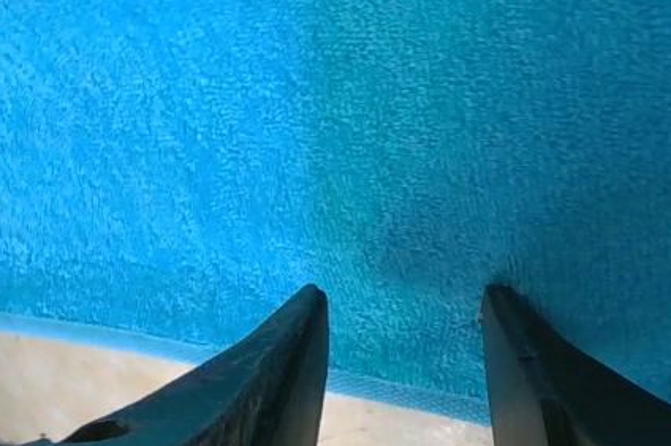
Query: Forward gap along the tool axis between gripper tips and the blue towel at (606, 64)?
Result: 1.5 centimetres.
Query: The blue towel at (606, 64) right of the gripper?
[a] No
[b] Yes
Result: [b] Yes
